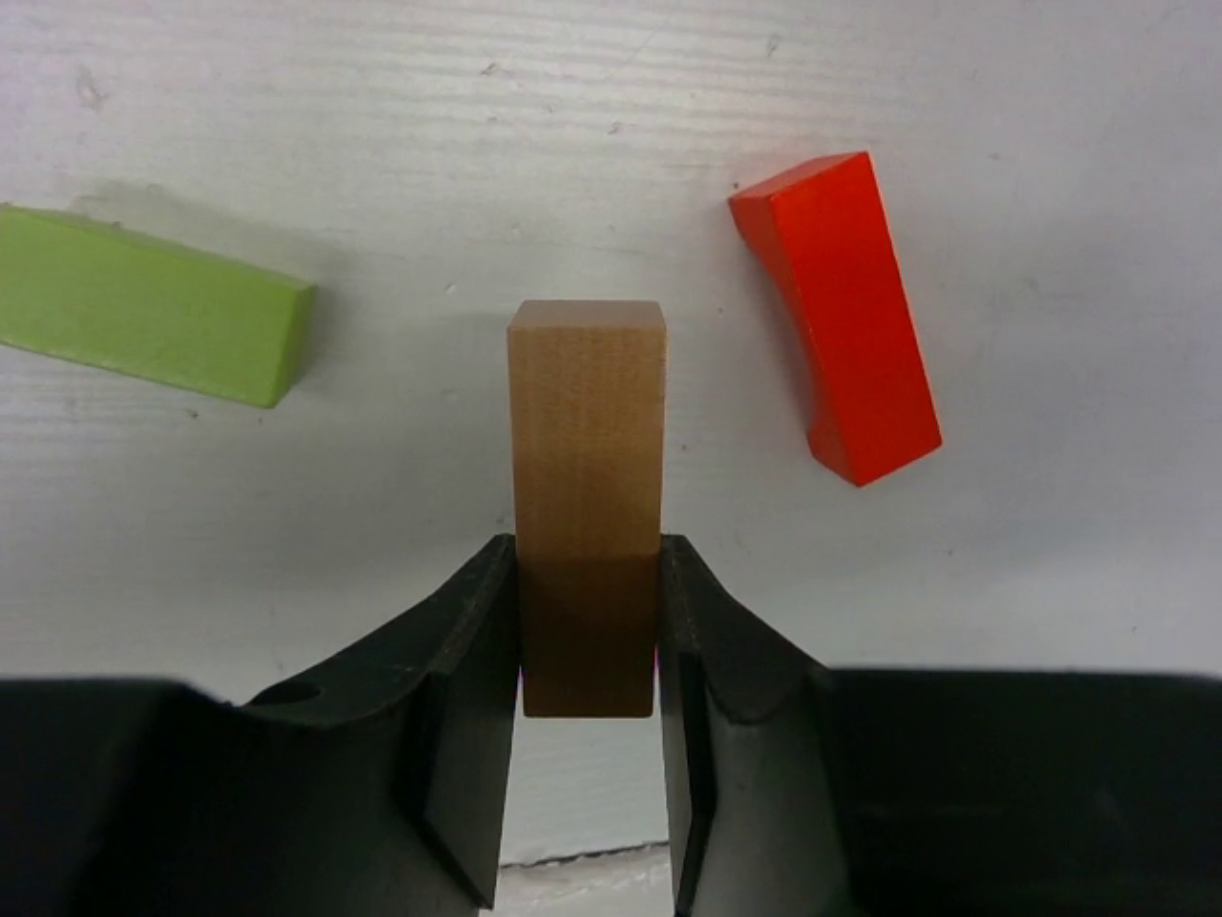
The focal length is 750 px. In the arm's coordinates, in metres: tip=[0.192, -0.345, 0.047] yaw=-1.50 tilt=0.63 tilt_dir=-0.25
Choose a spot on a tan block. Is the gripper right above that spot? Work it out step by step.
Tan block: pixel (587, 440)
Spot straight below the gripper: (582, 587)
Gap right in the picture ≈ -0.001 m
Gap up in the picture ≈ 0.033 m
Picture right, in the arm's axes = (cos(yaw), sin(yaw)) = (cos(-1.50), sin(-1.50)) = (0.071, -0.997)
Picture up, in the arm's axes = (-sin(yaw), cos(yaw)) = (0.997, 0.071)
Move = gap right × picture right + gap up × picture up = -0.001 × (0.071, -0.997) + 0.033 × (0.997, 0.071) = (0.033, 0.003) m
Goal = tip + move = (0.192, -0.345) + (0.033, 0.003) = (0.225, -0.342) m
Length of the move = √(0.033² + 0.003²) = 0.033 m
Lined up (within 0.02 m)? 0.033 ≥ 0.02, so no
